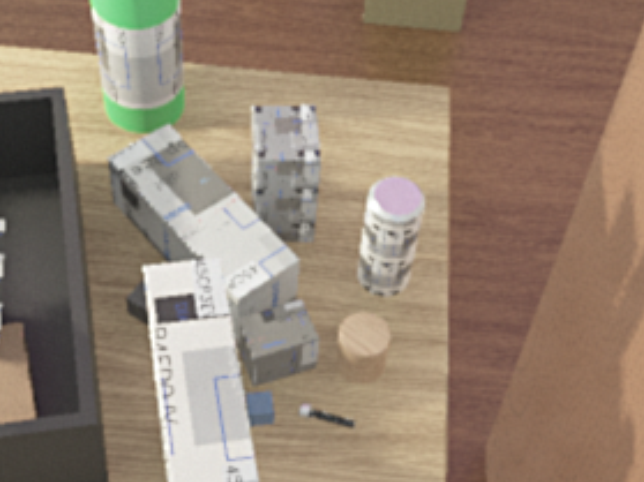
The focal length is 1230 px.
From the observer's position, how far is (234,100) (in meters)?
1.39

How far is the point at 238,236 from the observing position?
1.19 metres

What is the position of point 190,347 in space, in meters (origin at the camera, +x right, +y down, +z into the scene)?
(-0.096, 0.077, 0.893)

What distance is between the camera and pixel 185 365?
2.900 feet

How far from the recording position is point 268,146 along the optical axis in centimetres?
118.2

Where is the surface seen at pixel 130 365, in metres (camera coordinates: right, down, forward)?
(-0.185, 0.120, 1.185)

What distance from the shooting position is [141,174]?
1.23m

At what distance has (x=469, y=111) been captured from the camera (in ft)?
8.61

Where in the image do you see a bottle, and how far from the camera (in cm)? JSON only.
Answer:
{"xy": [135, 5], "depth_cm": 120.7}

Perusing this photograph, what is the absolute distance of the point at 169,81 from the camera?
131.2cm

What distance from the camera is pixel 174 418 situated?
858 mm

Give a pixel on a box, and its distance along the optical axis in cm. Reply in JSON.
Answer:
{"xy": [201, 222], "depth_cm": 119.8}
